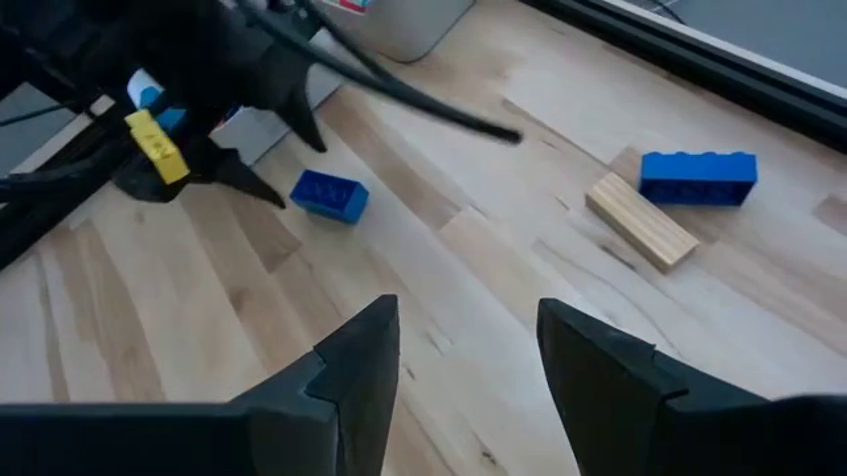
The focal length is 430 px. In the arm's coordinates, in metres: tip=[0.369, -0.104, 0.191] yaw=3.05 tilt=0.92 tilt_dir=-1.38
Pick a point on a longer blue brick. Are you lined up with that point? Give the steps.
Longer blue brick: pixel (699, 177)
Where the gripper would land if lowered vertically: (549, 413)
Error right in the image ≈ 0.112 m
Error up in the image ≈ 0.129 m
Image right, in the arm's axes = (cos(yaw), sin(yaw)) = (cos(3.05), sin(3.05)) = (-0.996, 0.091)
Image up, in the arm's axes = (-sin(yaw), cos(yaw)) = (-0.091, -0.996)
Move = error right * image right + error up * image up = 0.112 * (-0.996, 0.091) + 0.129 * (-0.091, -0.996) = (-0.123, -0.118) m
Goal = tip + move = (0.369, -0.104) + (-0.123, -0.118) = (0.246, -0.222) m
Length of the move = sqrt((-0.123)^2 + (-0.118)^2) = 0.170 m
Lined up (within 0.02 m)? 0.170 >= 0.02, so no
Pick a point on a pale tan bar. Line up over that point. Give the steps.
Pale tan bar: pixel (641, 221)
Where the gripper would land if lowered vertically: (549, 413)
Error right in the image ≈ 0.076 m
Error up in the image ≈ 0.113 m
Image right, in the arm's axes = (cos(yaw), sin(yaw)) = (cos(3.05), sin(3.05)) = (-0.996, 0.091)
Image up, in the arm's axes = (-sin(yaw), cos(yaw)) = (-0.091, -0.996)
Move = error right * image right + error up * image up = 0.076 * (-0.996, 0.091) + 0.113 * (-0.091, -0.996) = (-0.086, -0.106) m
Goal = tip + move = (0.369, -0.104) + (-0.086, -0.106) = (0.283, -0.210) m
Length of the move = sqrt((-0.086)^2 + (-0.106)^2) = 0.136 m
Lined up to begin with (within 0.02 m)? 0.136 >= 0.02, so no
